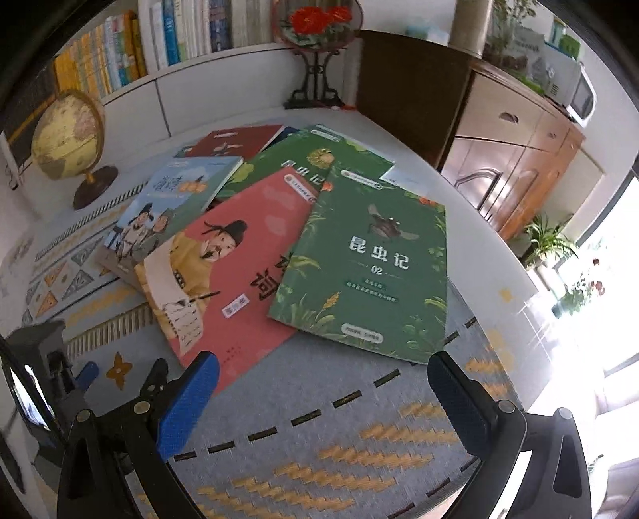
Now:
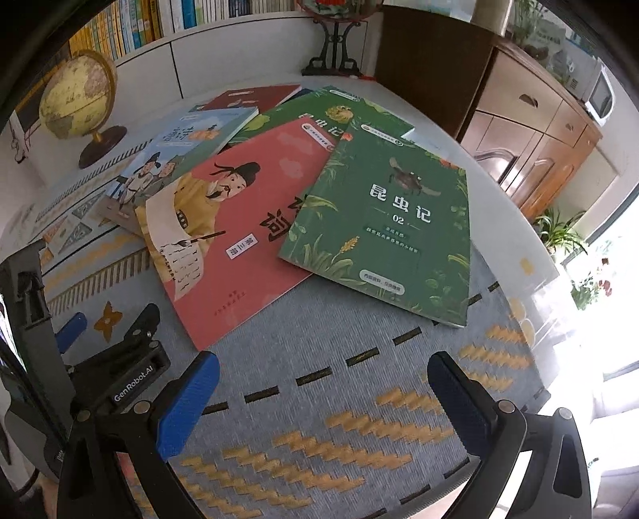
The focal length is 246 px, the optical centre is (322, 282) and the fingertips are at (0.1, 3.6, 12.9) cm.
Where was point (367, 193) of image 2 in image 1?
[347, 247]
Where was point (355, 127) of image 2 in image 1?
[335, 174]
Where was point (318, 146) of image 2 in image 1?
[301, 199]
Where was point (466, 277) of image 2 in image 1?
[442, 318]
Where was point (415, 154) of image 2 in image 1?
[395, 196]
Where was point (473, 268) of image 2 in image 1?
[450, 308]
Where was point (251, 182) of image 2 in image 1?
[239, 242]
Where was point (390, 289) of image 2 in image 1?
[369, 339]
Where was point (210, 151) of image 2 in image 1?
[199, 206]
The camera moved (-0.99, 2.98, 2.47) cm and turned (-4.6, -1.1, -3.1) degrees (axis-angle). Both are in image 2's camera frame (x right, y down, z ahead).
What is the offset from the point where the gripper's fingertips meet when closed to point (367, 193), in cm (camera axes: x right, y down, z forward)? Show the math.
In image 1: (347, 247)
Lens distortion: too large to triangulate
Estimated depth: about 21.7 cm
Right of the camera: about 4.2 cm
Down from the camera: about -8.3 cm
From the fingertips = (right, down, depth) - fingertips = (4.2, -8.3, 21.7) - (0.1, 3.6, 12.9) = (4.1, -11.9, 8.8) cm
Would the fingertips close on that exact spot? no
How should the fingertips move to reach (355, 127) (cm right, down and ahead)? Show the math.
In image 1: (335, 174)
Lens distortion: too large to triangulate
Estimated depth: about 25.1 cm
Right of the camera: about 4.0 cm
Down from the camera: about -18.7 cm
From the fingertips = (right, down, depth) - fingertips = (4.0, -18.7, 25.1) - (0.1, 3.6, 12.9) = (3.9, -22.3, 12.2) cm
Would the fingertips close on that exact spot? no
